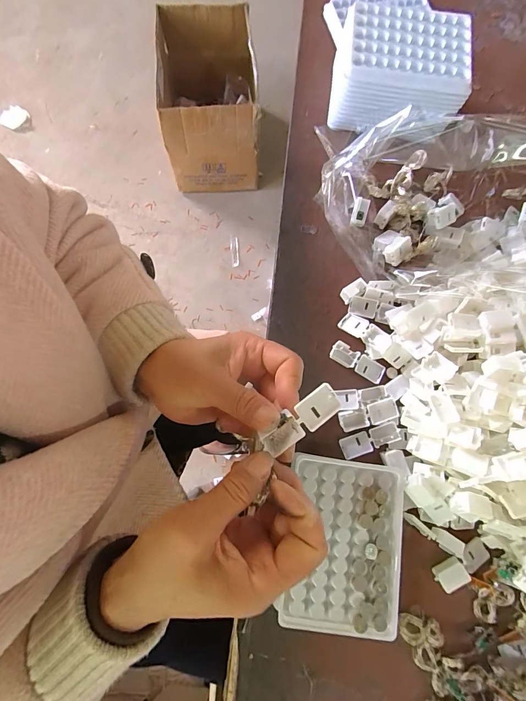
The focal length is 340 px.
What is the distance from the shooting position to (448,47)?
0.347 m

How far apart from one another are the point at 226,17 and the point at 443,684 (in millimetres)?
1452

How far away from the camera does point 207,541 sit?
18.2 centimetres

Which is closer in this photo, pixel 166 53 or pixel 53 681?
pixel 53 681

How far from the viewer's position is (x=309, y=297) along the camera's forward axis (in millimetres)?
359

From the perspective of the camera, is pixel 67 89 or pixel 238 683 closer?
pixel 238 683

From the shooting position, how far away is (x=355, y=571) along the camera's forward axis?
281 mm

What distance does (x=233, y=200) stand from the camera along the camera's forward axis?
118.5 cm

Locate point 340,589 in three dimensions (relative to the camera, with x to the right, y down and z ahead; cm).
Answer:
(6.3, 19.3, 27.8)

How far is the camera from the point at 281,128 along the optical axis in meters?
1.268

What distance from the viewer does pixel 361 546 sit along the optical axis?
284mm

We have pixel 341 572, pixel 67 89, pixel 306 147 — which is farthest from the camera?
pixel 67 89

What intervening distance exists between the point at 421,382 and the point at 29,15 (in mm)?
1914

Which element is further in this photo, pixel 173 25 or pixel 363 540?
pixel 173 25

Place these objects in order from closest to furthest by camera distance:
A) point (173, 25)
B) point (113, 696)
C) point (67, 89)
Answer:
1. point (113, 696)
2. point (173, 25)
3. point (67, 89)

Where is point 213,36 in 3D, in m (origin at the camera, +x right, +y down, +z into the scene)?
(-0.151, -0.961, 1.051)

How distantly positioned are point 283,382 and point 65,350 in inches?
5.67

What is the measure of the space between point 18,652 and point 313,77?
599 mm

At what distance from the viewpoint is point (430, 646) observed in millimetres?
296

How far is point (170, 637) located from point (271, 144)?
1.422 meters

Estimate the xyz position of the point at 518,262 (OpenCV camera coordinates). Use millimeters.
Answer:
(238, -82, 320)

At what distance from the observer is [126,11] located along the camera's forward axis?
1341 millimetres

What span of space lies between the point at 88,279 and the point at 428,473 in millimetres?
335
